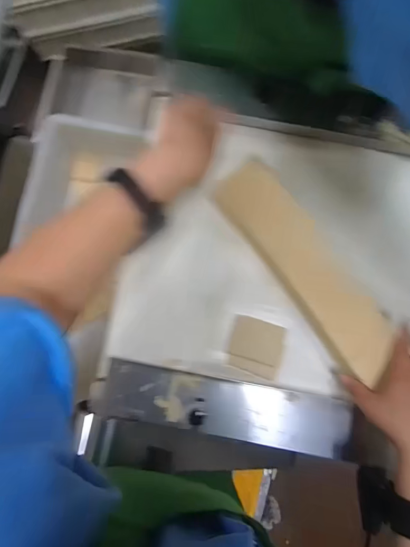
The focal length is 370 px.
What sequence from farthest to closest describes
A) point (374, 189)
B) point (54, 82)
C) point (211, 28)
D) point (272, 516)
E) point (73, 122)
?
1. point (54, 82)
2. point (272, 516)
3. point (73, 122)
4. point (374, 189)
5. point (211, 28)

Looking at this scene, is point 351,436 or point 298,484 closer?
point 351,436

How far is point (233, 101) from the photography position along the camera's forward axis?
0.638m

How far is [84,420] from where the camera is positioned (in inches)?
20.39

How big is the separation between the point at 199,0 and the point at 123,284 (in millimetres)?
367

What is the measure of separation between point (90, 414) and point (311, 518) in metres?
1.114

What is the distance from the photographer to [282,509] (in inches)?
50.29

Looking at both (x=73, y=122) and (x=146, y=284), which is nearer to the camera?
(x=146, y=284)

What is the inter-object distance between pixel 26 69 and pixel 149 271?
156.1 centimetres

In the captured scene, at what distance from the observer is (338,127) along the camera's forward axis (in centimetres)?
58.6

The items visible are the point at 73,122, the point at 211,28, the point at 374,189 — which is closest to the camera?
the point at 211,28

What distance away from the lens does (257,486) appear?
116.2 centimetres

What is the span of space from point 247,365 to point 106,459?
9.46 inches

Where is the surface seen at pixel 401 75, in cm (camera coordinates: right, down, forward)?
(14.2, -14.1, 27.9)

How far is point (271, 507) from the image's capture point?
128.6cm

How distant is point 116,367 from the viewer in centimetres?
52.8

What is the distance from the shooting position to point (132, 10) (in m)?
1.386

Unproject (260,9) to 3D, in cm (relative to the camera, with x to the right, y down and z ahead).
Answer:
(6.3, -29.3, 44.4)

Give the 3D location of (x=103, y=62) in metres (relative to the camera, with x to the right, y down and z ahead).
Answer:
(-0.384, -0.788, 1.484)

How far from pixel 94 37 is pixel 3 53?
0.515 m

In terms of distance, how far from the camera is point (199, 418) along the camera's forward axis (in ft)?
1.662

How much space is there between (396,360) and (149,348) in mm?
329

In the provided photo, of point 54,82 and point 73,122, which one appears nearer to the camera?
point 73,122
